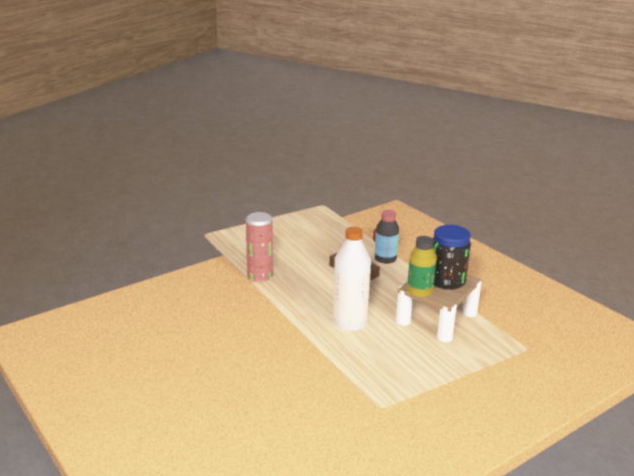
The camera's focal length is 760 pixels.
<question>Depth to the bottle at pixel (421, 268), please. [feet] Just the number.</question>
<answer>4.3</answer>
<question>Estimate the distance between the camera and the can at pixel (259, 247). [feet] Just the number.</question>
<answer>4.9</answer>
<question>Please estimate how far the bottle at pixel (421, 268) lies from the jar at pixel (451, 256). [feet] Just the number.</question>
<answer>0.2</answer>
<question>how far away is the jar at pixel (451, 256) from the camera in this shot
[feet] Just the number.</question>
<answer>4.4</answer>
<question>Estimate, in the real 3D scene, the distance from the can at pixel (259, 247) to the point at (365, 304). [feet] Just the number.</question>
<answer>0.8</answer>
